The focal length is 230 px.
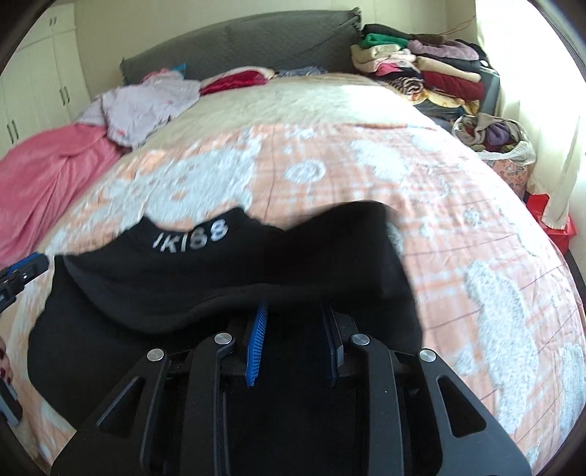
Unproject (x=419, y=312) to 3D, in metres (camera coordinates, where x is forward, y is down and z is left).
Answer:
(0.158, 0.060, -0.107)

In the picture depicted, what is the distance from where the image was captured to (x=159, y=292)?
0.590 ft

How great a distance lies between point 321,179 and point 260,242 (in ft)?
0.482

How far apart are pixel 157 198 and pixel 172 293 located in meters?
0.217

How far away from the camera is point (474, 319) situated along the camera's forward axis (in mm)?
140

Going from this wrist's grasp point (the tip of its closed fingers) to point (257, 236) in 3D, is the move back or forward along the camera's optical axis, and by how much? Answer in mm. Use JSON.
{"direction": "forward", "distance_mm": 85}

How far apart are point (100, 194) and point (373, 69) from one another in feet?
5.090

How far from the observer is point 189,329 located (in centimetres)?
14.6

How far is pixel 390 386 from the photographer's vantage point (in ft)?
0.164

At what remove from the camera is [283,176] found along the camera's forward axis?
32.1cm

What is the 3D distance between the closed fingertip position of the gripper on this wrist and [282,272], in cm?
5.1

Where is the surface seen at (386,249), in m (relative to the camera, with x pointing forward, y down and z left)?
(0.151, 0.007, -0.068)

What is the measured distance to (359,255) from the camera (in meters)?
0.152

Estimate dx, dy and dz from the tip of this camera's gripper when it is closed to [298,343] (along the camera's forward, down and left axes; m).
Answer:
(0.003, 0.028, -0.004)

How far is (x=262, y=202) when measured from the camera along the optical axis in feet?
0.920

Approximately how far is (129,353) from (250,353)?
0.461 ft

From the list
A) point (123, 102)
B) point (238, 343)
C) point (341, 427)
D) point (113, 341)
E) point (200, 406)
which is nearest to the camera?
point (200, 406)

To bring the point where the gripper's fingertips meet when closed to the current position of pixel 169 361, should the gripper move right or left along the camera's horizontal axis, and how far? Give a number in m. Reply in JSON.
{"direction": "left", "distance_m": 0.043}

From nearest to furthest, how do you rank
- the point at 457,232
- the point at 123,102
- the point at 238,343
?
the point at 238,343, the point at 457,232, the point at 123,102

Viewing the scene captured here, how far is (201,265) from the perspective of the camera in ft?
0.662

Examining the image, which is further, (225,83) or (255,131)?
(225,83)

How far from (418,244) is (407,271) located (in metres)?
0.042

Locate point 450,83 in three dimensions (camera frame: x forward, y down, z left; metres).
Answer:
(0.895, -1.007, -1.022)

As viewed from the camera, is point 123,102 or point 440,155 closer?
point 440,155

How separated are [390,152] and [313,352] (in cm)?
35.8

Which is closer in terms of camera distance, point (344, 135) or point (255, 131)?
point (344, 135)

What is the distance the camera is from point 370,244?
0.154m
